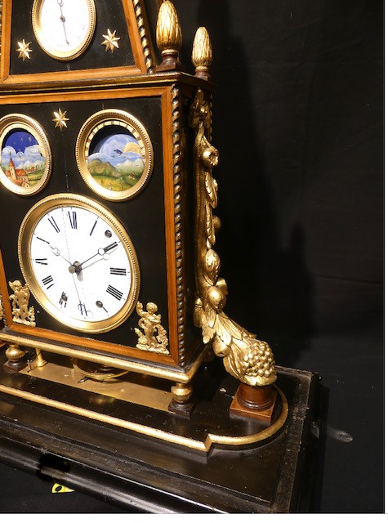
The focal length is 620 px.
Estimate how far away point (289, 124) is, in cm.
79.7
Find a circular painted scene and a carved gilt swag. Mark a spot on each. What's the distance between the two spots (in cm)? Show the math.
Circular painted scene: at (114, 155), depth: about 61.4 cm
Carved gilt swag: at (207, 265), depth: about 64.1 cm
Gap in the image plane: about 14.4 cm
Depth gap = 64.1 - 61.4 = 2.7 cm
Total distance = sqrt(gap in the image plane^2 + depth gap^2) = sqrt(14.4^2 + 2.7^2) = 14.7 cm
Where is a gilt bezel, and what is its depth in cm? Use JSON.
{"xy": [34, 282], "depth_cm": 70.5}
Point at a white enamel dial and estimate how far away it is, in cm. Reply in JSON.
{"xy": [79, 263], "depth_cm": 66.6}
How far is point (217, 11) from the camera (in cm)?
76.5
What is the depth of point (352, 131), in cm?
78.4
